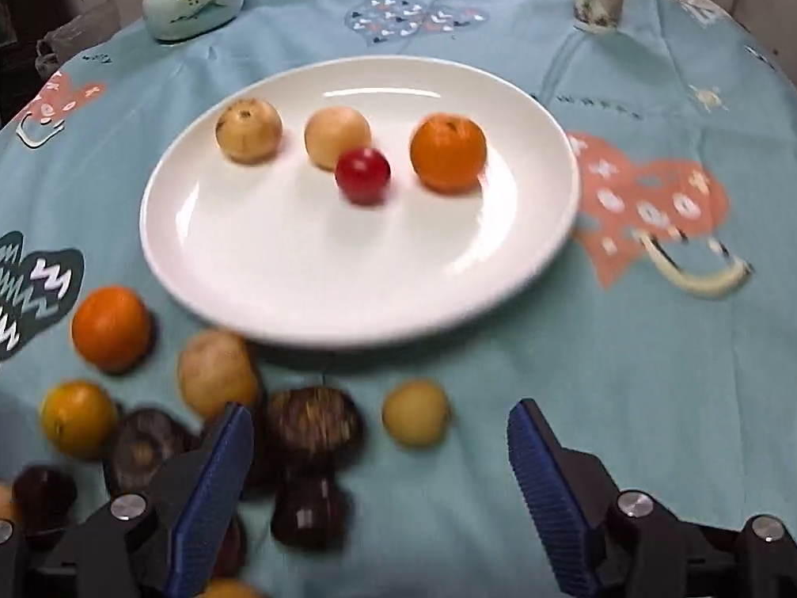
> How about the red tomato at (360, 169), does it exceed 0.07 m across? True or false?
false
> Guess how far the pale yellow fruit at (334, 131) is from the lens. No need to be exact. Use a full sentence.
Along the camera's viewing axis, the pale yellow fruit at (334, 131) is 0.29 m out.
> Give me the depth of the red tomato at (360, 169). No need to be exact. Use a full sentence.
The red tomato at (360, 169) sits 0.27 m from the camera.
